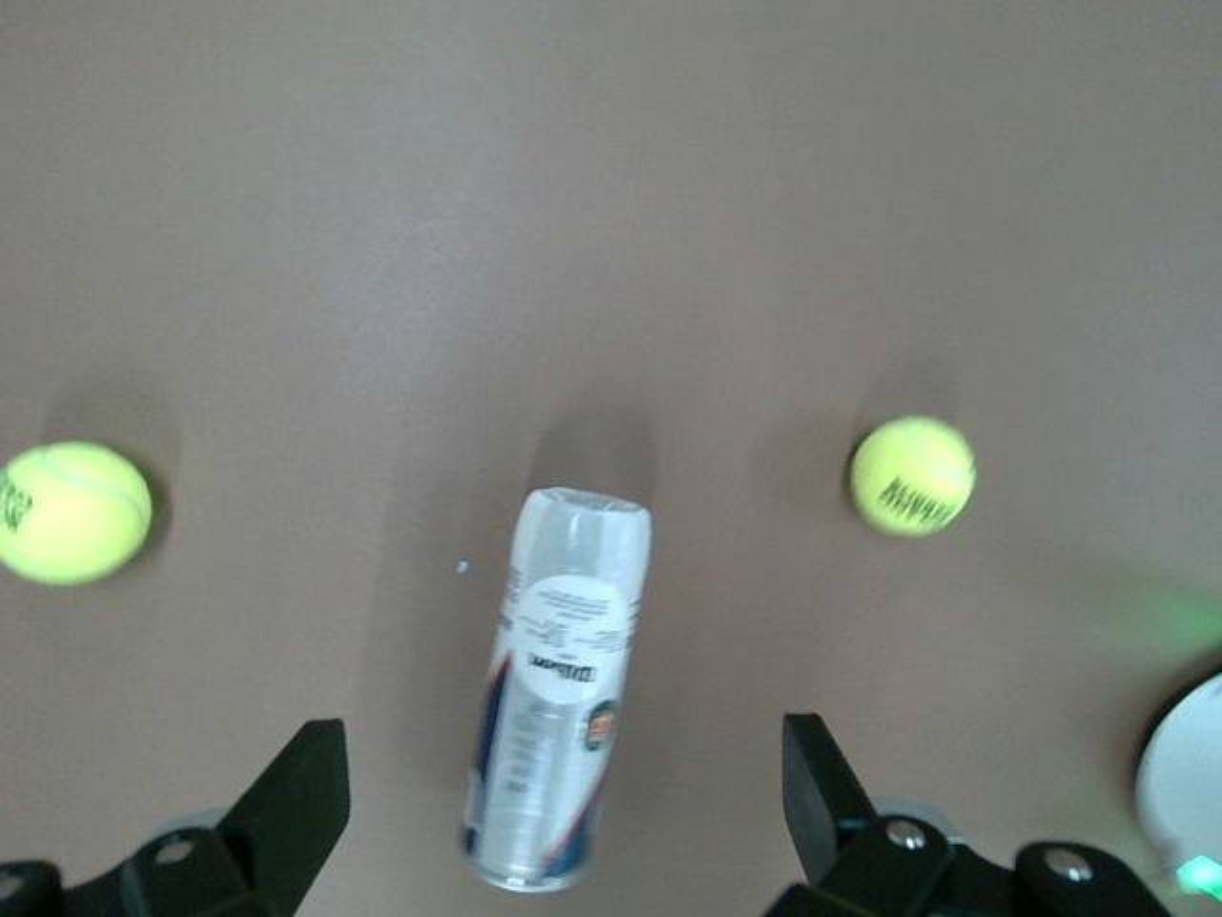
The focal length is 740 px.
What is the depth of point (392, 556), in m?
0.43
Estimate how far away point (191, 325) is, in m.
0.39
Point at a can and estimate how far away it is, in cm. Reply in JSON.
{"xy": [579, 558], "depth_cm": 38.3}
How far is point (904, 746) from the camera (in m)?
0.51
